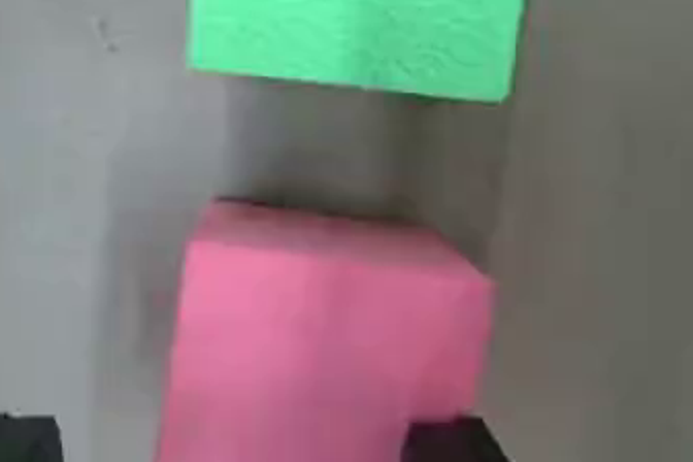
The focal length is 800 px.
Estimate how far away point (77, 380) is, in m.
0.216
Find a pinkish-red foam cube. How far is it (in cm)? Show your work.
Position in the image: (328, 331)
Opposite edges: (172, 363), (469, 408)
Size in pixels = √((469 - 172)² + (408 - 363)²) = 300 px
Physical size ≈ 5.3 cm
Distance from the camera = focal length · physical size / size in pixels = 800 · 5.3 / 300 = 14.1 cm
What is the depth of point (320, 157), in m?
0.208
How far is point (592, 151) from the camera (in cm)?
20.6
